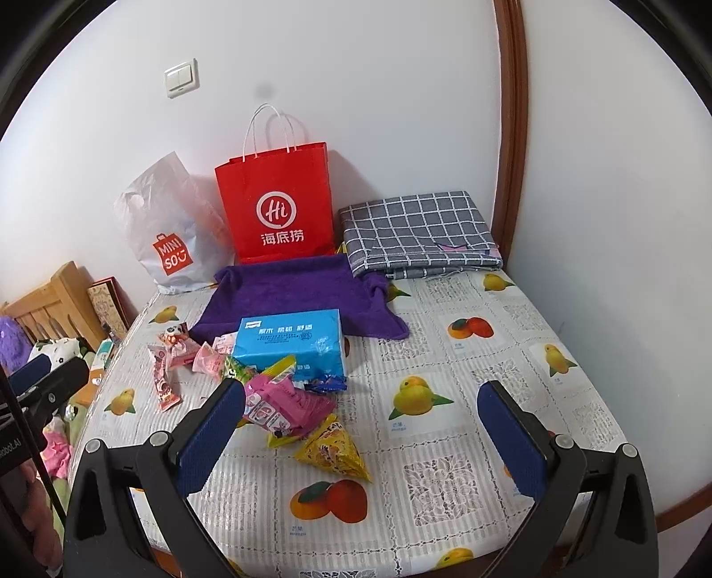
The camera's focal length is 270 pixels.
Which is farther from the spot the photo was taken from, point (478, 217) or the yellow triangular pack seen at (332, 451)?
Point (478, 217).
Please determine whether point (308, 528) is closer to the camera than point (382, 284).
Yes.
For this image, determine the depth of point (234, 154). In inches, please. No need to be exact.
21 inches.
what is distance between the yellow triangular pack seen at (332, 451) and point (224, 514)
In inches, please. No need to be exact.
6 inches.
Is the gap between the camera and point (224, 514) smaller than 6 inches?
No.
Which is at less depth: point (498, 231) or point (565, 218)?
Point (565, 218).
